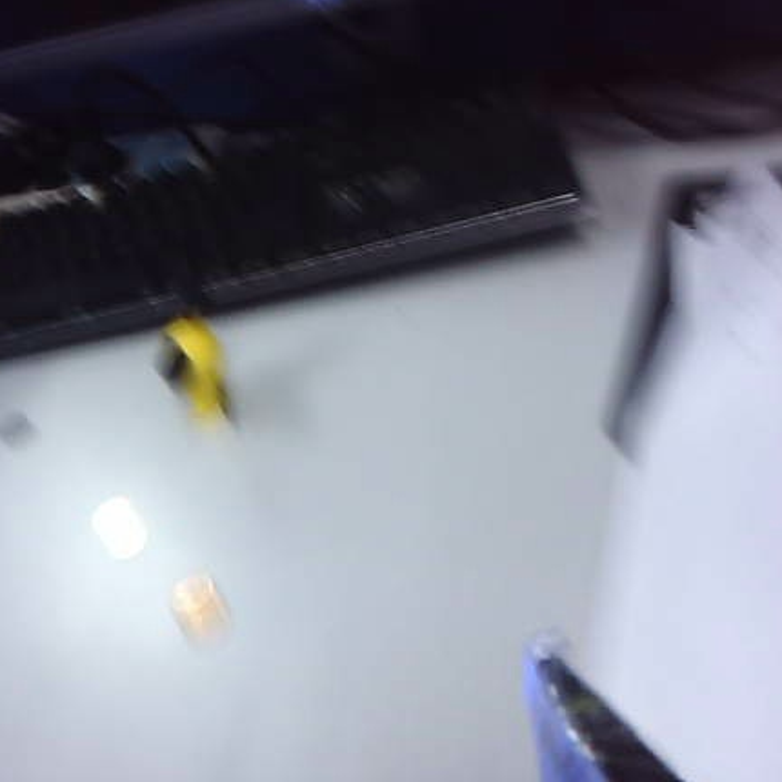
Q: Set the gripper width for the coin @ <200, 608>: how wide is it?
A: 2.1 centimetres
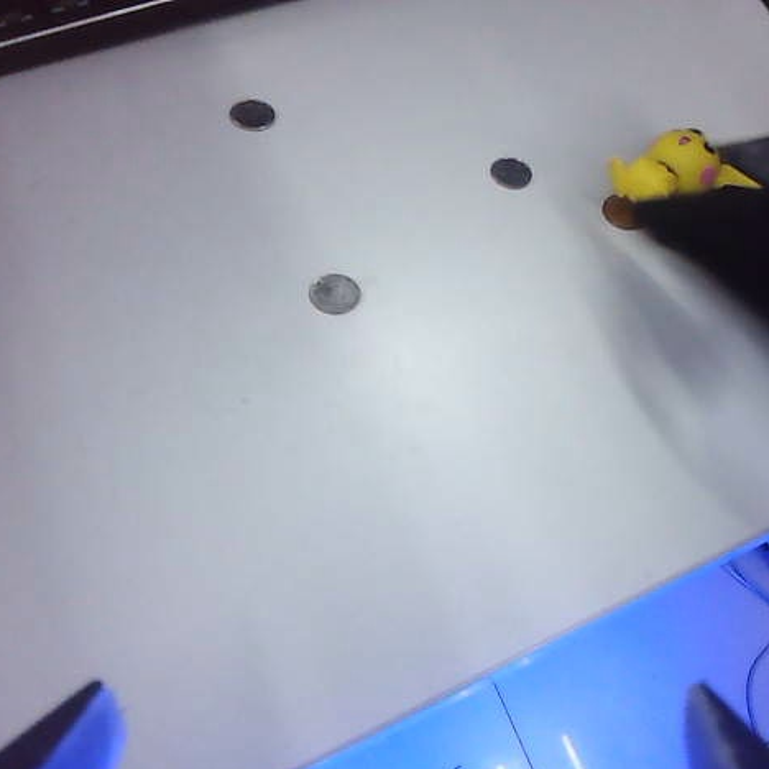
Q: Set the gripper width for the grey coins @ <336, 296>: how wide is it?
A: 2.0 centimetres
